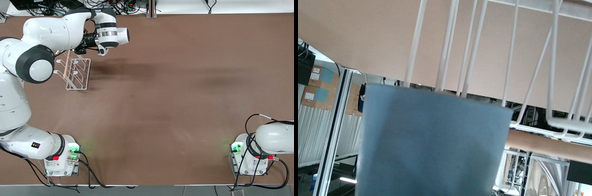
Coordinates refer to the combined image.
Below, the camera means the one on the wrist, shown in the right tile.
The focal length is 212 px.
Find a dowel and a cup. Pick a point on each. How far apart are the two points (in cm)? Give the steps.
Dowel: at (556, 146), depth ≈ 16.6 cm
Cup: at (425, 169), depth ≈ 9.7 cm
Offset across the image ≈ 9.9 cm
Depth offset = 16.6 - 9.7 = 6.9 cm
Distance = √(offset across the image² + depth offset²) = √(9.9² + 6.9²) = 12.1 cm
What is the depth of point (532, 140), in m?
0.166
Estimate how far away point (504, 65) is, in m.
0.486
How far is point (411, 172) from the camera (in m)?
0.097
